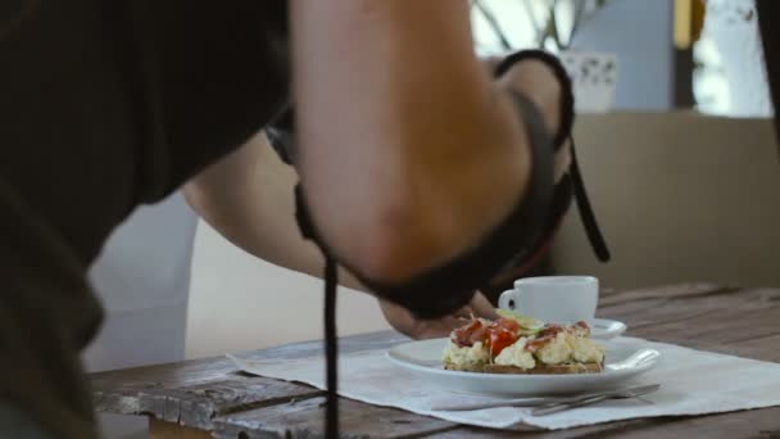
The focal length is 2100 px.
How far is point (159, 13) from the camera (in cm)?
137.9
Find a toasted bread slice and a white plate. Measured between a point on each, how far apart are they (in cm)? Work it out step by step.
Toasted bread slice: pixel (530, 370), depth ≈ 202.7 cm
White plate: pixel (521, 385), depth ≈ 198.9 cm
Offset in the image plane ≈ 1.6 cm
Depth offset = 202.7 - 198.9 = 3.8 cm
Straight-line distance = √(offset in the image plane² + depth offset²) = √(1.6² + 3.8²) = 4.1 cm
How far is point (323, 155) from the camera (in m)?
1.359
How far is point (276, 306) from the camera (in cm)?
307.6
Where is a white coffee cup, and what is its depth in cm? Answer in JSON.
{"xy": [553, 298], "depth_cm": 232.1}
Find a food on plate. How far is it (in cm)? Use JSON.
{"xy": [522, 347], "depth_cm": 203.7}
